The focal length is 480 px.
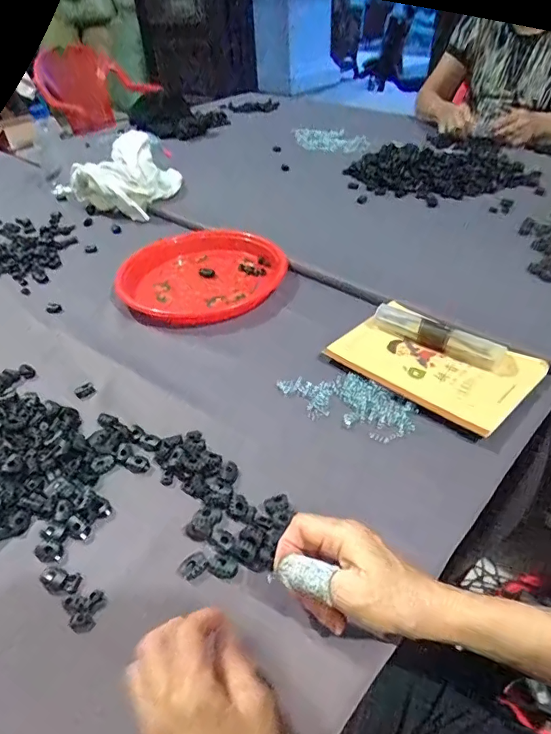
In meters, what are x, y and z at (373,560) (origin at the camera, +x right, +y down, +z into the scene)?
(0.065, 0.129, 0.322)

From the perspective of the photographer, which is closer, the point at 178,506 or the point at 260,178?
the point at 178,506

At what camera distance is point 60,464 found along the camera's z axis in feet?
1.549

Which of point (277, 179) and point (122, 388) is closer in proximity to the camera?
point (122, 388)

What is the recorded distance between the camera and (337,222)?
114.6 centimetres

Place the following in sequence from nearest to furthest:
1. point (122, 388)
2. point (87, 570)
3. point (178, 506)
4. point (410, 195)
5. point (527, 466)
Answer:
1. point (87, 570)
2. point (178, 506)
3. point (122, 388)
4. point (527, 466)
5. point (410, 195)

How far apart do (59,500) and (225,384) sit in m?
0.210

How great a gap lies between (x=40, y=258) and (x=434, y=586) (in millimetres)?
829

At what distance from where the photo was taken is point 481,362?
0.543 meters

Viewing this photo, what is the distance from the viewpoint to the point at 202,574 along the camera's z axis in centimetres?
38.9

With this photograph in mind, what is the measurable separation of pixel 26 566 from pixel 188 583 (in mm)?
139

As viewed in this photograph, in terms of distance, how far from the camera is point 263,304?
2.285ft

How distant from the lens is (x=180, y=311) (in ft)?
2.284

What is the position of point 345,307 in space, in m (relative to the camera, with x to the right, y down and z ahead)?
(0.103, -0.087, 0.709)

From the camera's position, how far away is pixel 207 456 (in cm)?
47.6

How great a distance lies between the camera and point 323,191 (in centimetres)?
109.7

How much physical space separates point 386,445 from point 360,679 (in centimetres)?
21.3

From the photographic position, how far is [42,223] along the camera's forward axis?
1.007 metres

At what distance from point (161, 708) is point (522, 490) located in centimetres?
56.9

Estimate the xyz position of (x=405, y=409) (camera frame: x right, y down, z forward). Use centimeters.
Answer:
(13.9, 4.6, 51.3)

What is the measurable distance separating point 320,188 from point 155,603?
0.954m

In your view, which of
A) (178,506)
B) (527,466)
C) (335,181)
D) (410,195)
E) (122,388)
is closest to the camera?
(178,506)

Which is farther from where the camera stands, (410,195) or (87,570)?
(410,195)
